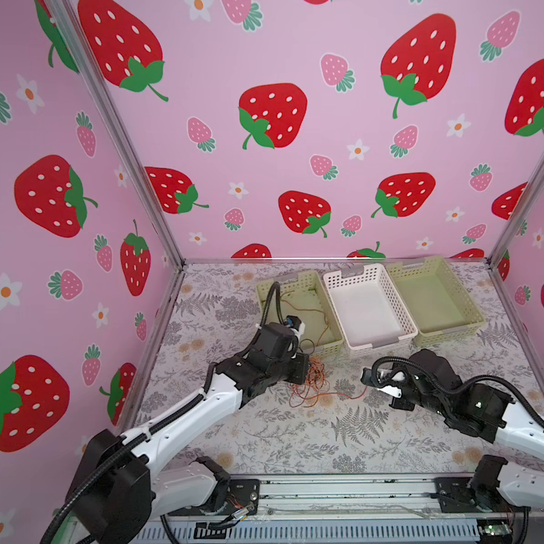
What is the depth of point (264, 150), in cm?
94.5
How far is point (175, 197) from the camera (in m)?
1.063
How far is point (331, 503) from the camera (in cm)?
74.6
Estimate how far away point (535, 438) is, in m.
0.488
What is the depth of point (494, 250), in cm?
123.0
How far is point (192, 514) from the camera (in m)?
0.727
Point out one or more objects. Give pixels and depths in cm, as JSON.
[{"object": "white perforated basket", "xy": [365, 306], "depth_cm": 109.0}]
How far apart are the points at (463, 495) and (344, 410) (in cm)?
32.4
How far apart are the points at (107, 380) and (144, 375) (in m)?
0.118
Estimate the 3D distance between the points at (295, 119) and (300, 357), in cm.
62.8
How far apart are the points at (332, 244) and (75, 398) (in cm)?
87.0
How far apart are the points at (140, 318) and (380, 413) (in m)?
0.767
